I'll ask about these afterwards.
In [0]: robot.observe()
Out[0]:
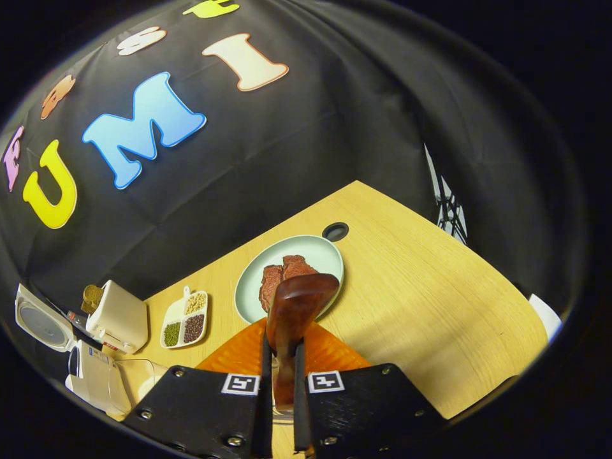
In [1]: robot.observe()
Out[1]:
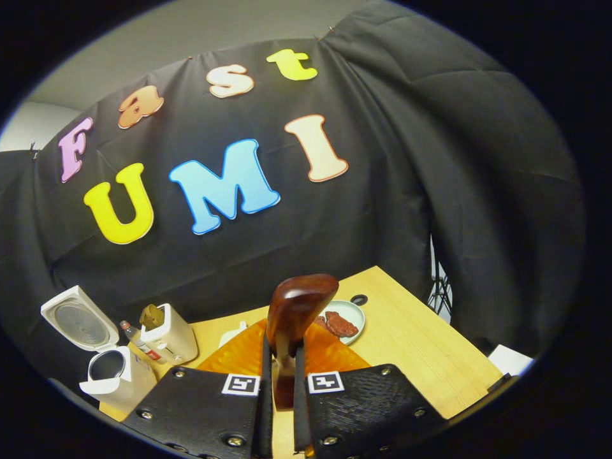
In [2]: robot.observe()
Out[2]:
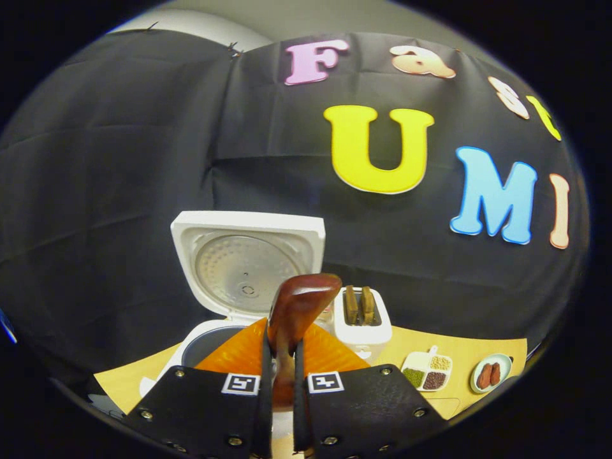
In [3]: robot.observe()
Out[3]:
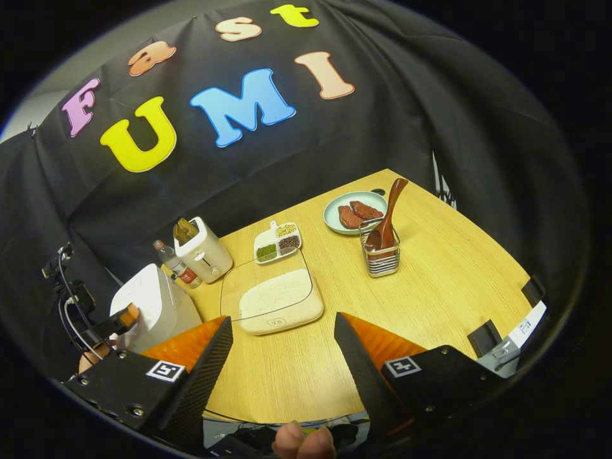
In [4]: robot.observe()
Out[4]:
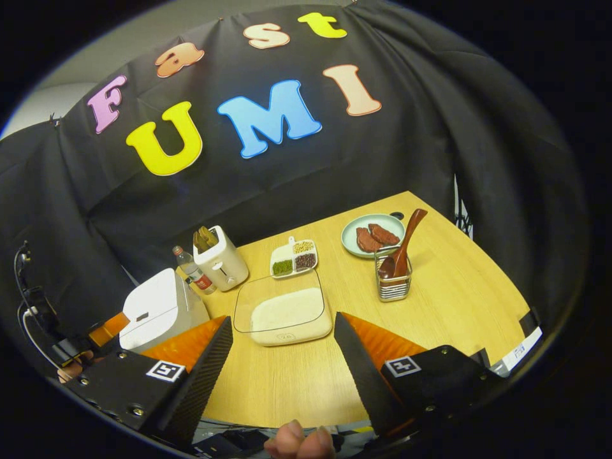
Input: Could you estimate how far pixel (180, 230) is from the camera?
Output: Roughly 77.3 cm from the viewpoint.
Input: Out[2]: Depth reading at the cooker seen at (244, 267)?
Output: It's 29.1 cm away.
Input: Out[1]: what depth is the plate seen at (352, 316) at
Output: Depth: 48.8 cm.
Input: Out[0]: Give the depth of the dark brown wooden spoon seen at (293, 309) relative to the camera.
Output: Looks like 7.1 cm.
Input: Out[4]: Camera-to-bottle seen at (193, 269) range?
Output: 56.5 cm or so.
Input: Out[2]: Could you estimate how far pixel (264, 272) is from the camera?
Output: It's about 29.6 cm away.
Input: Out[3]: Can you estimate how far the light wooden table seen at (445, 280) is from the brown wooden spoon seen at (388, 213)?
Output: Looks like 20.7 cm.
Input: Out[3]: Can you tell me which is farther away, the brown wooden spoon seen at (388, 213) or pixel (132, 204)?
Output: I think pixel (132, 204).
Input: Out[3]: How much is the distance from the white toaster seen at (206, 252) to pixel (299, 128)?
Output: Looks like 61.7 cm.
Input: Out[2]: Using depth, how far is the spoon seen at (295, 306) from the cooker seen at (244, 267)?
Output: About 23.6 cm, straight-line.
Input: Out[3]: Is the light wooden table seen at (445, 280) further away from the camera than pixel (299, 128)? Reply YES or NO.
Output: NO
